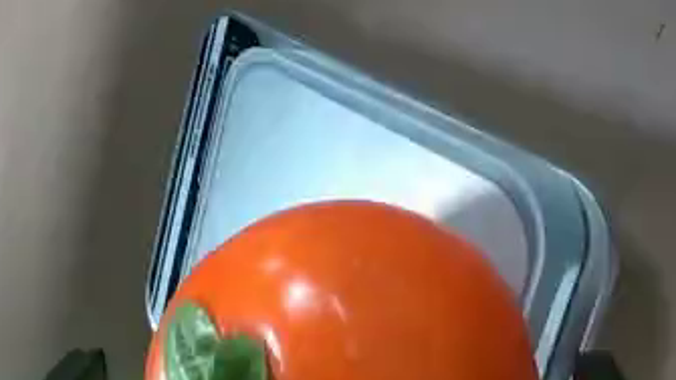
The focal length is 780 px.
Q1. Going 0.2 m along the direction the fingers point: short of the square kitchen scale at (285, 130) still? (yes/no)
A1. no

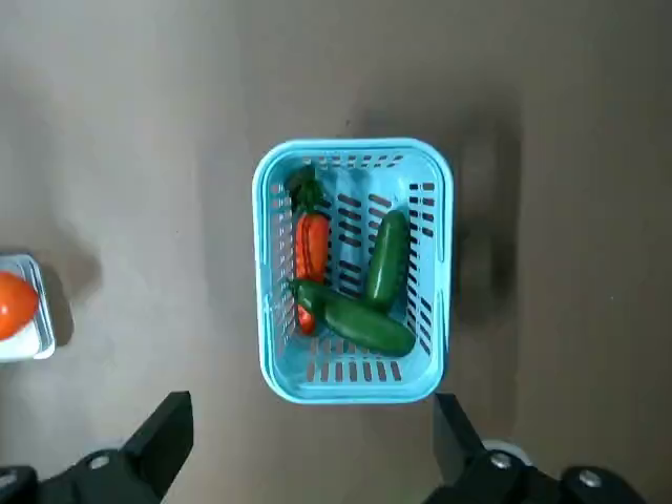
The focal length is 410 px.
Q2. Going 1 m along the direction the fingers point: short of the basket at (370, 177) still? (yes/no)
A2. no

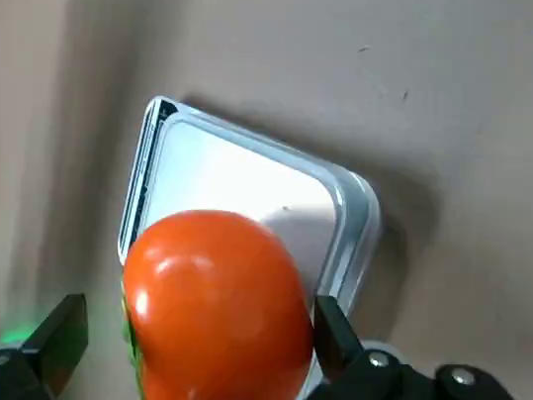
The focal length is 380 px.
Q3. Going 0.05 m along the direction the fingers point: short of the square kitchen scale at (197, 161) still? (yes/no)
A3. yes

